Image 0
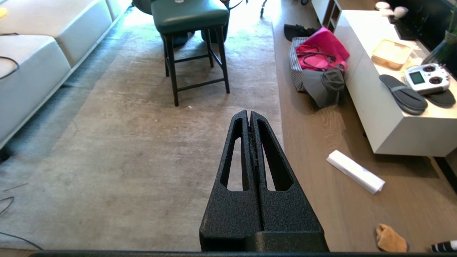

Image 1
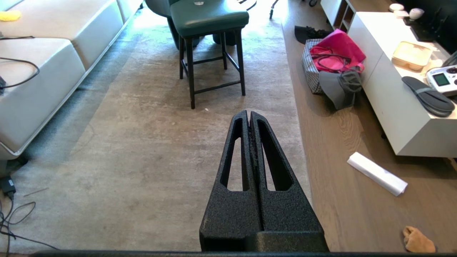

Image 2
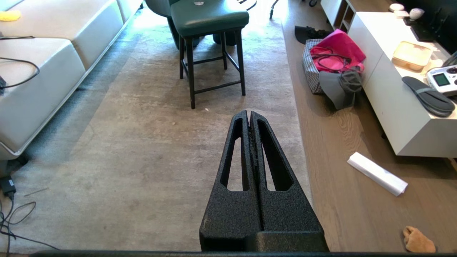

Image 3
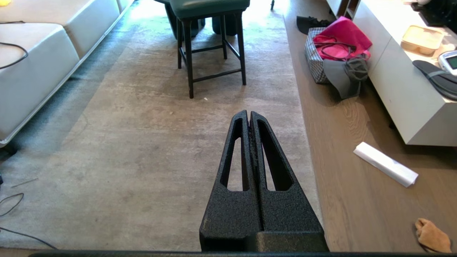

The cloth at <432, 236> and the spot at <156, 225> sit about 1.20 m from each other.
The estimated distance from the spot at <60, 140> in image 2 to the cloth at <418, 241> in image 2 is 2.05 m.
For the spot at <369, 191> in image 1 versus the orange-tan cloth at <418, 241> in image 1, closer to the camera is the orange-tan cloth at <418, 241> in image 1.
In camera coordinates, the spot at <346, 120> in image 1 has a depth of 1.59 m.
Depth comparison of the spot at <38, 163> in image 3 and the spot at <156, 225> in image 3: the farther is the spot at <38, 163> in image 3.
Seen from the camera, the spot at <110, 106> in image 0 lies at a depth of 1.67 m.
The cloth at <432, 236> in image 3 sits 0.96 m from the camera.
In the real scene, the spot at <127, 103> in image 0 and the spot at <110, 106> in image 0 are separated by 0.11 m, point to point.
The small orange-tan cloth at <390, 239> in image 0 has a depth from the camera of 1.04 m.
